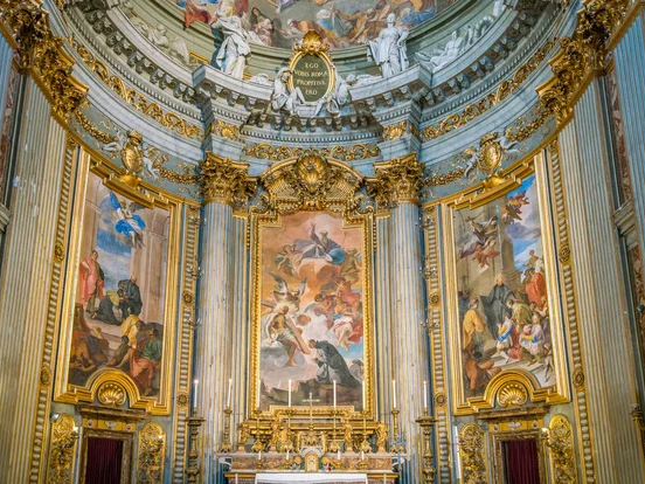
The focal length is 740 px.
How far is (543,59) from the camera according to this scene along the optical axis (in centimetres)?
1475

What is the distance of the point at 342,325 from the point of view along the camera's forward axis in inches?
673

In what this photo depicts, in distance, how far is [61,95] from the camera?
532 inches

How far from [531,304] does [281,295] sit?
19.2ft

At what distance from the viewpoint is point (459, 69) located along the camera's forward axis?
662 inches

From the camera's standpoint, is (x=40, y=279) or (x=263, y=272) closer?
(x=40, y=279)

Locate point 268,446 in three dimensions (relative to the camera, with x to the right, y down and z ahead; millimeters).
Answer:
(-1167, 4377, 15852)

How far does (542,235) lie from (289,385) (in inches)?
247

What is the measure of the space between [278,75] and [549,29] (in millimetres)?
7021

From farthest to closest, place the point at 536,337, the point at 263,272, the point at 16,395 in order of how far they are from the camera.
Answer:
the point at 263,272, the point at 536,337, the point at 16,395

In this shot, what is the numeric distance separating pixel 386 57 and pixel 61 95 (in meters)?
8.35

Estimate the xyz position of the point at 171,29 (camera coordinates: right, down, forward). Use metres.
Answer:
(-3.69, -5.17, 17.96)

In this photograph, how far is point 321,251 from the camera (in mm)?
17814

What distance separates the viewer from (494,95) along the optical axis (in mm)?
16337

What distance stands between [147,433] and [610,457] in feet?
28.6

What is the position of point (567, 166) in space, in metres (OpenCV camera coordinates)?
(4.38, -1.35, 13.29)

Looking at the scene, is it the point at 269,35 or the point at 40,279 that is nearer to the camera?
the point at 40,279

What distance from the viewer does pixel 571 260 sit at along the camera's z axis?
43.1ft

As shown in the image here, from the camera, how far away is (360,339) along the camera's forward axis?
1695 centimetres

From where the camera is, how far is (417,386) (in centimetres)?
1576

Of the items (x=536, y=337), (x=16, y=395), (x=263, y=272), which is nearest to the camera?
(x=16, y=395)

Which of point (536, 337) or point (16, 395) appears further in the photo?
point (536, 337)

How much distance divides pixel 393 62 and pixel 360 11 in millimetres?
2175
